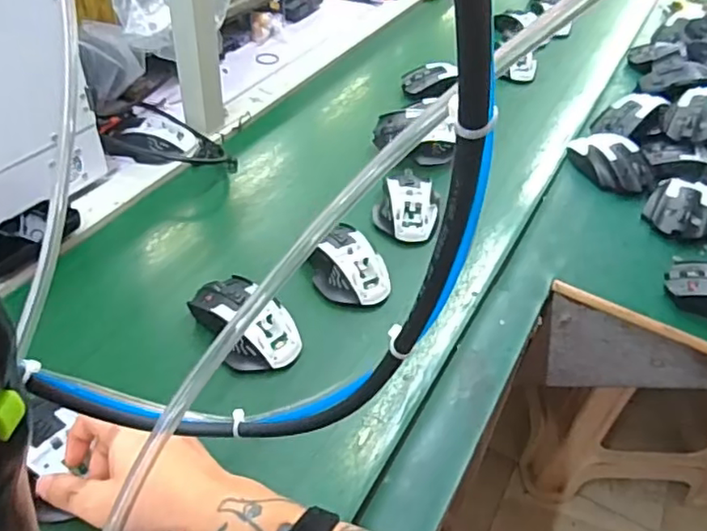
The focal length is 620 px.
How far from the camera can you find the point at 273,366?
0.55 m

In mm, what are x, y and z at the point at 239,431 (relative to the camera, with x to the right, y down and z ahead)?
(-61, 89, 330)

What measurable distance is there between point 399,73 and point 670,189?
0.44 meters

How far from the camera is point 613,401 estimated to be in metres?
1.12

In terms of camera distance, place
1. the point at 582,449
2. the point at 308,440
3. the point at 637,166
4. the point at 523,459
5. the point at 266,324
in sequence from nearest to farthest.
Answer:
the point at 308,440 → the point at 266,324 → the point at 637,166 → the point at 582,449 → the point at 523,459

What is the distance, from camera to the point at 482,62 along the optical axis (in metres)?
0.15

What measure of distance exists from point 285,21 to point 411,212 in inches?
22.59

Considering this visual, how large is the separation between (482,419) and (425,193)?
11.14 inches

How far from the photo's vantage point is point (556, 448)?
1.24m

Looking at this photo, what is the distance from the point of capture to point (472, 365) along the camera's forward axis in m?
0.57

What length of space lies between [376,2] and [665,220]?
2.438 feet

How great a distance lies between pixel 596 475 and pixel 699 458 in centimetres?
20.3

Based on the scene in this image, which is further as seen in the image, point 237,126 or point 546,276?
point 237,126

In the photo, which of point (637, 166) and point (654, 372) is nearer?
point (654, 372)

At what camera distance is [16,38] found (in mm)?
577

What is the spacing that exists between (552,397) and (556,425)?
5.6 cm

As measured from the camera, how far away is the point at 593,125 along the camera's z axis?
0.87 meters

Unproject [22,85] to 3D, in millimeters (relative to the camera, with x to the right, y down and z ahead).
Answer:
(-323, -175, 601)

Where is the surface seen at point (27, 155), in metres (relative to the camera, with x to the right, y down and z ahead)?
(-0.333, -0.113, 0.630)

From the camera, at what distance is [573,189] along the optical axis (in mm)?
779

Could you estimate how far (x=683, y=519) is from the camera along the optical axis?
4.222ft

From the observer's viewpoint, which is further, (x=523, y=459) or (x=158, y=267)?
(x=523, y=459)

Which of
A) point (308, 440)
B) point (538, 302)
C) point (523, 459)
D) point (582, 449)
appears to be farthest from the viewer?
point (523, 459)
